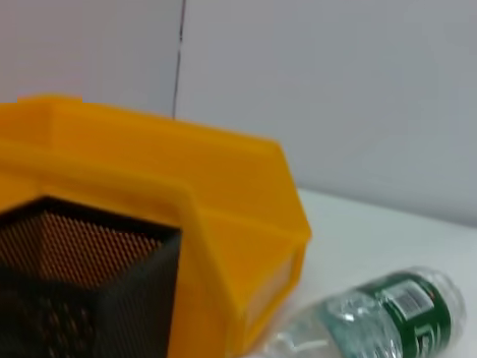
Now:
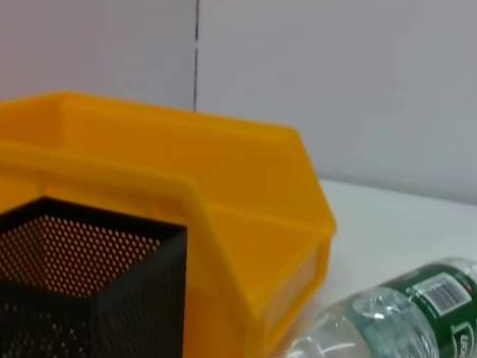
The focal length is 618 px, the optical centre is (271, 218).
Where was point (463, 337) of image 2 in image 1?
[424, 338]
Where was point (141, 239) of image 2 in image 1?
[141, 239]
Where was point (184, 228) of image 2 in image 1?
[178, 230]
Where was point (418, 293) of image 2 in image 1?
[387, 298]
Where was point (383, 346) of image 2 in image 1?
[351, 345]
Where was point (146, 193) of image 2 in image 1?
[142, 196]
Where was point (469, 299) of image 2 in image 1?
[431, 305]
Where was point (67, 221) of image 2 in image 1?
[68, 219]
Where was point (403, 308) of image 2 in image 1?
[372, 311]
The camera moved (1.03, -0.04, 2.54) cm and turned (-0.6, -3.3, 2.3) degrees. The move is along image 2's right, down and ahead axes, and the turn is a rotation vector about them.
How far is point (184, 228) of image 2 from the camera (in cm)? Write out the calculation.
Same point in image 1: (178, 230)
Lens distortion: small
With the camera's turn undone = (178, 230) rotated by (0.6, 3.3, -2.3) degrees = (215, 226)
Shift in x = 215 - 184 = 31 px
Pixels from centre = 215 - 271 = -56 px
Depth = (focal length * move right - pixels from centre * move ahead) / shift = (618 * 1.03 - (-56) * 2.54) / 31 = (636.54 - (-142.24)) / 31 = 778.78 / 31 = 25.1 cm
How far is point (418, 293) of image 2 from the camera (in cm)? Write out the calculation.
Same point in image 1: (387, 298)
Lens distortion: small
With the camera's turn undone = (387, 298) rotated by (0.6, 3.3, -2.3) degrees = (427, 287)
Shift in x = 427 - 418 = 9 px, too small to triangulate
Depth by eye: about 32.6 cm
